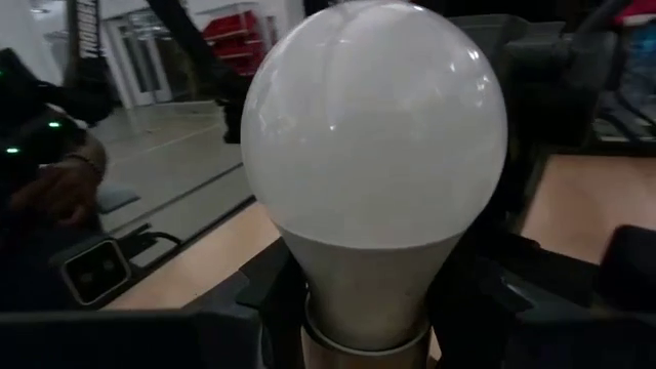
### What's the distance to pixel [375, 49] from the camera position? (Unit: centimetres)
The depth is 6.1 centimetres.

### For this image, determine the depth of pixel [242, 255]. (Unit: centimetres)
I'd say 32.5 centimetres.

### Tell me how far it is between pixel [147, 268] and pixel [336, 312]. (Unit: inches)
Roughly 11.8 inches.

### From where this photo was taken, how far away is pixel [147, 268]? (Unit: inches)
About 12.5 inches.

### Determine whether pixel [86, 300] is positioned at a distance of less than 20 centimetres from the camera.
No.

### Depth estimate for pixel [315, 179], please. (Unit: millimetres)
That's 62 millimetres.

